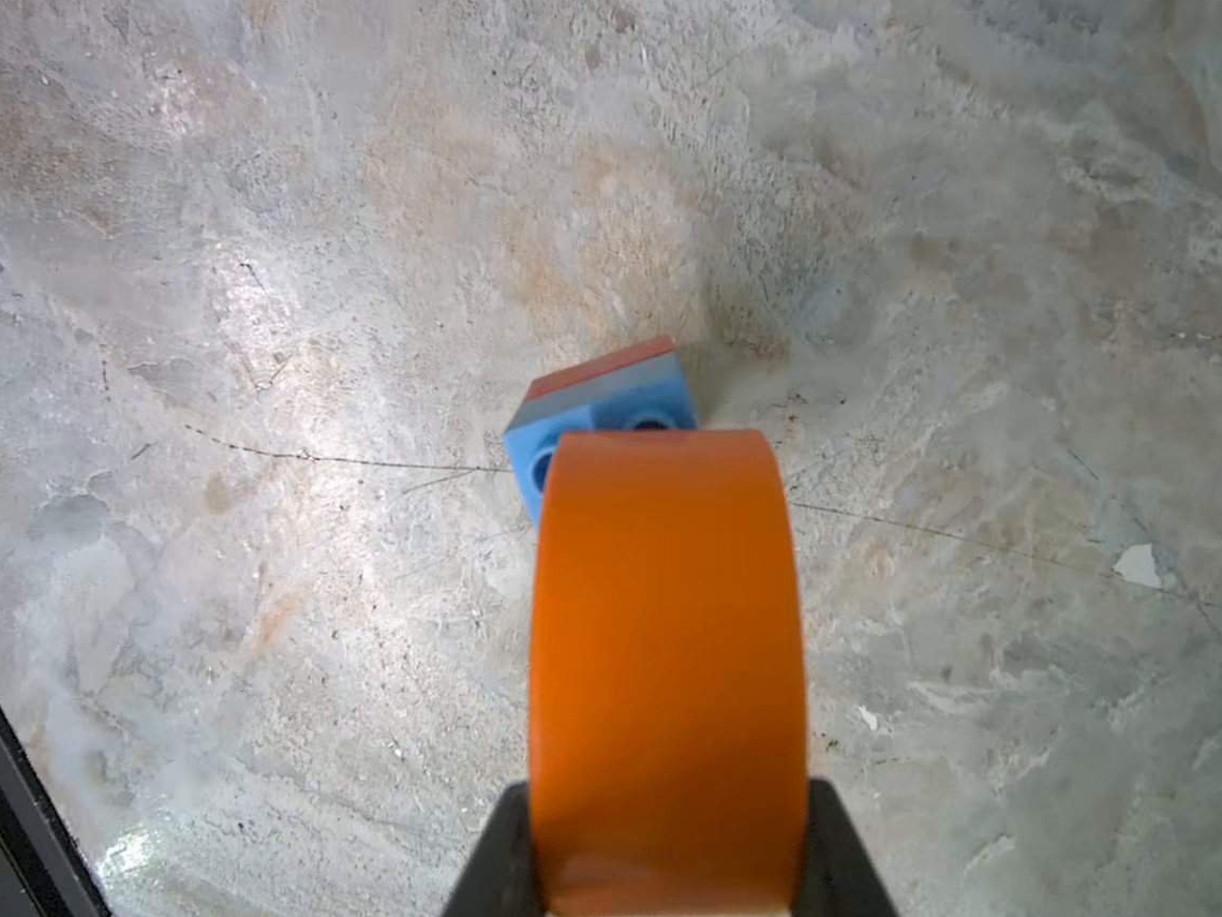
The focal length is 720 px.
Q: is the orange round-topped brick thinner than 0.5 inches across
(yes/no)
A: No.
